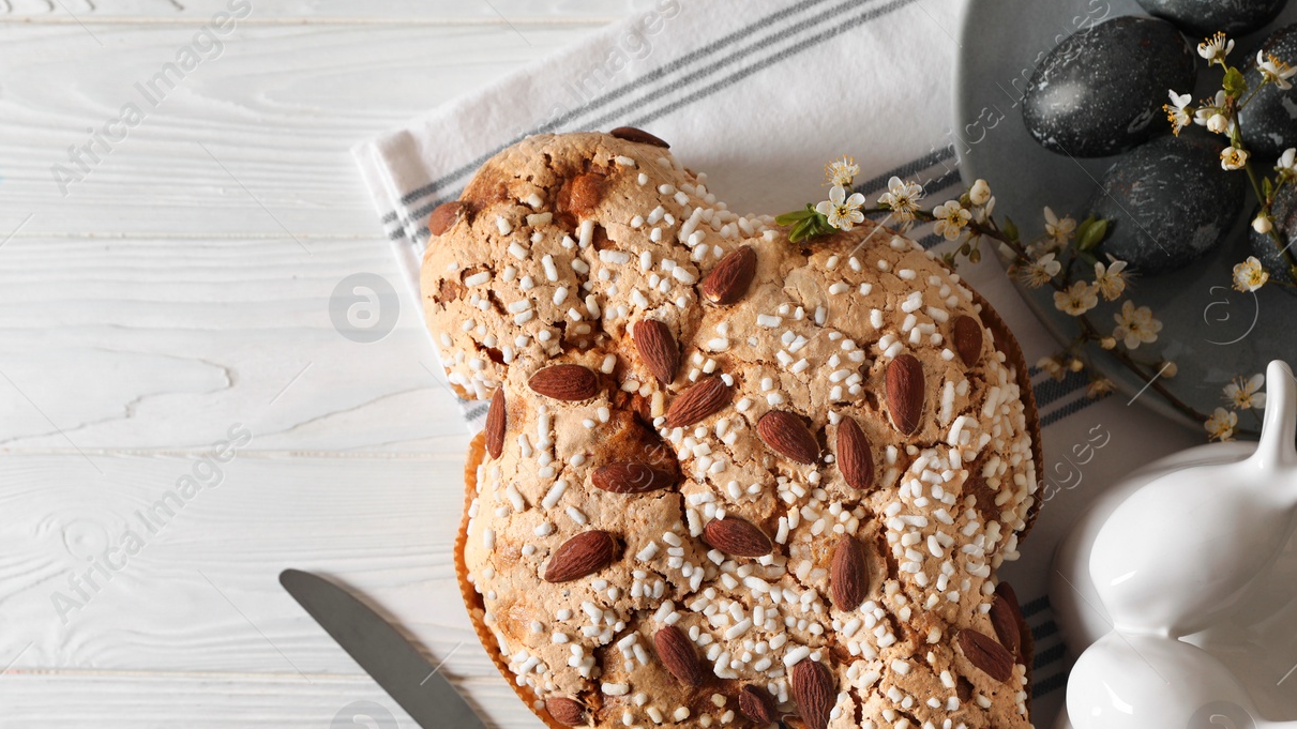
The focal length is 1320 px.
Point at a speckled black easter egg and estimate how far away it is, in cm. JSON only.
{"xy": [1106, 86], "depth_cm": 39.9}
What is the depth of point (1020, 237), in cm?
44.1
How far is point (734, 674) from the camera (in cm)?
40.5
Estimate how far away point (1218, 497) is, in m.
0.367
